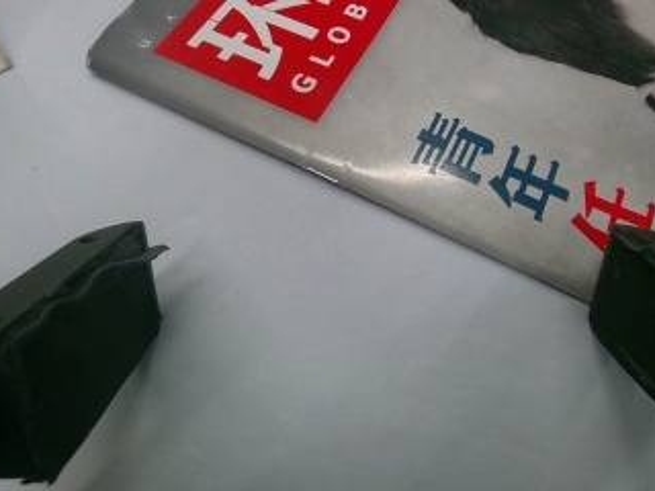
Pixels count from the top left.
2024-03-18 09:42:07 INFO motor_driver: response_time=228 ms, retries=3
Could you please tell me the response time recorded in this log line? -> The recorded response time is 228 ms.
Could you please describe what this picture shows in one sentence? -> A silver-grey magazine with a red logo block and blue and red Chinese characters lies on a white surface, with two dark gripper fingers at the left and right edges.
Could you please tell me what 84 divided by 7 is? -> 84 divided by 7 is 12.
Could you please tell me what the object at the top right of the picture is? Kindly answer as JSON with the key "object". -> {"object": "magazine"}
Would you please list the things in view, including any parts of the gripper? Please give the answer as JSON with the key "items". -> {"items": ["magazine", "left gripper finger", "right gripper finger", "white surface"]}
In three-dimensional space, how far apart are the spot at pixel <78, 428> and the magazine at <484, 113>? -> approximately 0.110 m
